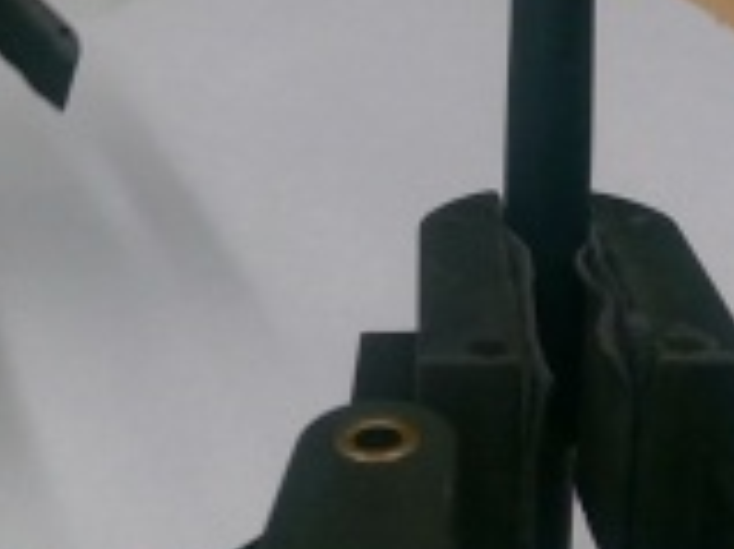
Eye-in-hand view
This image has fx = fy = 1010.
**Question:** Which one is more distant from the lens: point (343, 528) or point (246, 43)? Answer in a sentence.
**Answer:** The more distant is point (246, 43).

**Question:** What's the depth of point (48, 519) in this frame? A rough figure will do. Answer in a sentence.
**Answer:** It's roughly 0.29 metres from the lens.

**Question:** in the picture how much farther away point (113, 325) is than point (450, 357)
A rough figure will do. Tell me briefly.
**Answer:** by 0.27 metres

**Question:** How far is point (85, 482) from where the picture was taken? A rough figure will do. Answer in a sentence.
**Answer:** It's roughly 0.30 metres from the lens.

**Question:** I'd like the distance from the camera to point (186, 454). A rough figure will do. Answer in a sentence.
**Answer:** It's 0.31 metres away.

